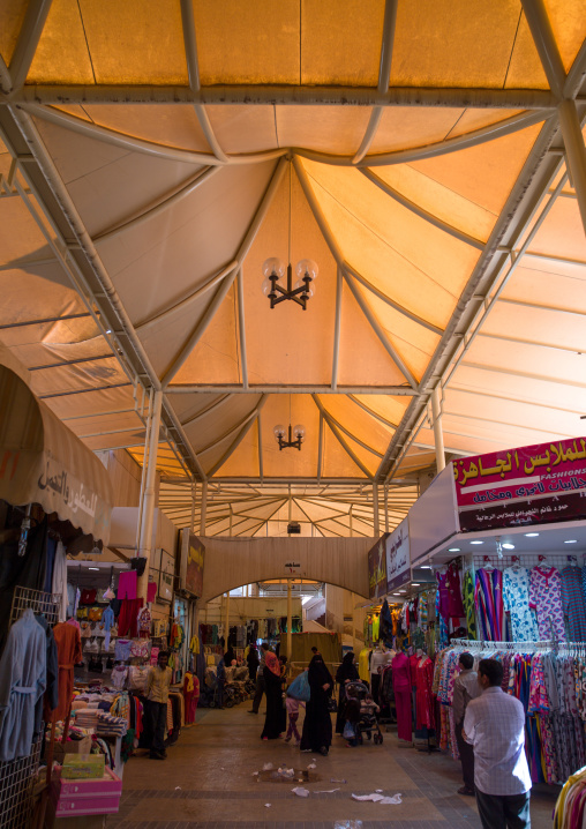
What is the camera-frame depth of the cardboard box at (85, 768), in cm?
518.0
